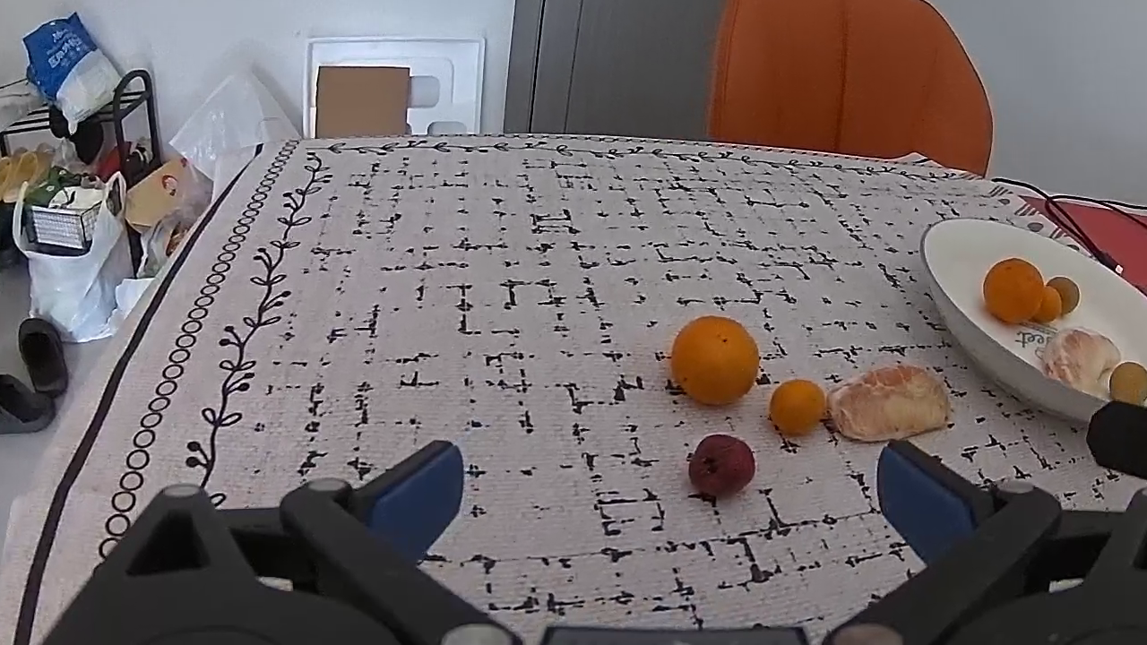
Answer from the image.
more distant of the dark red fruit at [722, 466] / the white plate at [961, 247]:
the white plate
measured depth of the brown round fruit at [1130, 381]:
32cm
